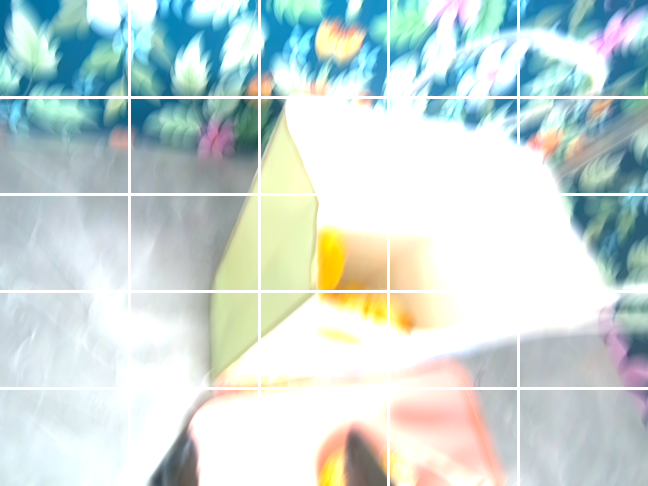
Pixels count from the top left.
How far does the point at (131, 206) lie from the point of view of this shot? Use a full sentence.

Looking through the camera, the point at (131, 206) is about 39.7 cm away.

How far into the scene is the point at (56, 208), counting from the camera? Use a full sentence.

Along the camera's viewing axis, the point at (56, 208) is 35.6 cm out.

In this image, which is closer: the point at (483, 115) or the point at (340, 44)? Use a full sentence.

The point at (483, 115) and the point at (340, 44) differ in depth, and the closer of them is the point at (340, 44).

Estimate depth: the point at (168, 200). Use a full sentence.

The point at (168, 200) has a depth from the camera of 42.3 cm.

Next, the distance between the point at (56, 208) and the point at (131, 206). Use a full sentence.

Going straight from the point at (56, 208) to the point at (131, 206) covers 8.1 cm.

